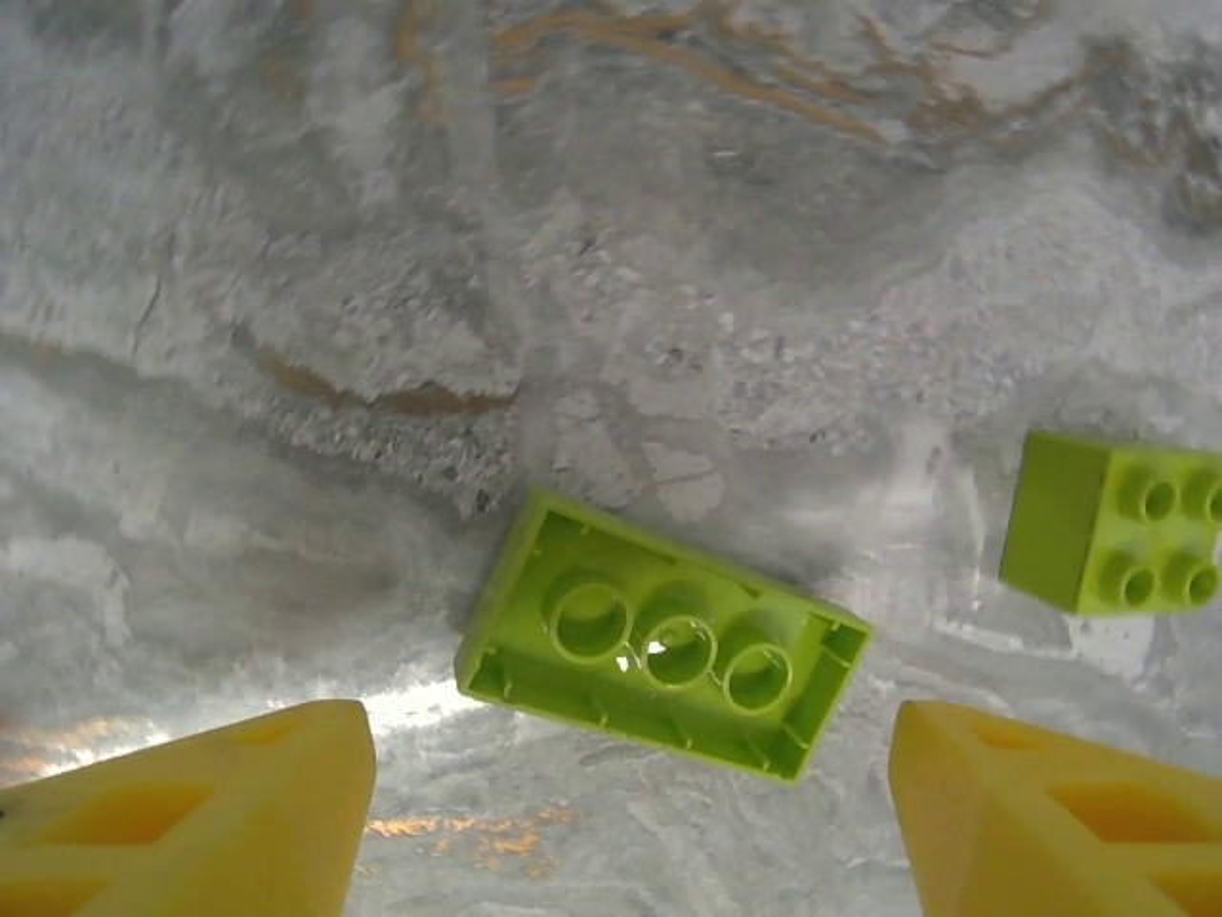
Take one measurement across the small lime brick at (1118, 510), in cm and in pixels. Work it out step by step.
Actual size ≈ 3.2 cm
Endpoints: (1105, 615), (1126, 446)
Size in pixels = √((1126 − 1105)² + (615 − 446)²) = 170 px
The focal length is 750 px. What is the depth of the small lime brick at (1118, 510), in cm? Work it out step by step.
Distance from the camera = focal length × actual size / size in pixels = 750 × 3.2 / 170 = 14.1 cm
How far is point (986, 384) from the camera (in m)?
0.14
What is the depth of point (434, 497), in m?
0.12
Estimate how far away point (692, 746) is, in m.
0.12
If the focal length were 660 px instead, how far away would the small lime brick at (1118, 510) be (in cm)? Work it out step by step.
Distance from the camera = focal length × actual size / size in pixels = 660 × 3.2 / 170 = 12.4 cm
